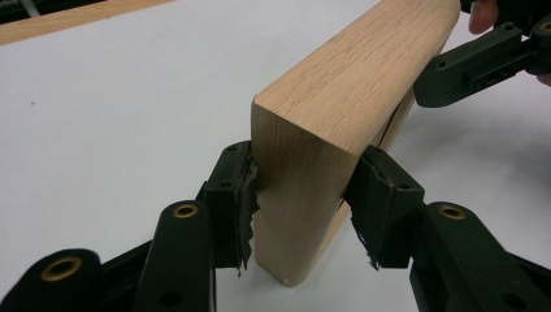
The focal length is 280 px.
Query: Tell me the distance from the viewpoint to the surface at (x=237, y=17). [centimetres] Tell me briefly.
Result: The range from the camera to the surface at (x=237, y=17) is 35.5 cm.
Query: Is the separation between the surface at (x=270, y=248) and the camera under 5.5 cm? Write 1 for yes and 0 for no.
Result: 0
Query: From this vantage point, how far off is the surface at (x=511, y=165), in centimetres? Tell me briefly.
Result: The camera is separated from the surface at (x=511, y=165) by 22.9 cm.
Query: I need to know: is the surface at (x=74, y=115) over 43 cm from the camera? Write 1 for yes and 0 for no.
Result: 0
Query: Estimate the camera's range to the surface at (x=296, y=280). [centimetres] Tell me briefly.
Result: The surface at (x=296, y=280) lies at roughly 14.7 cm from the camera.
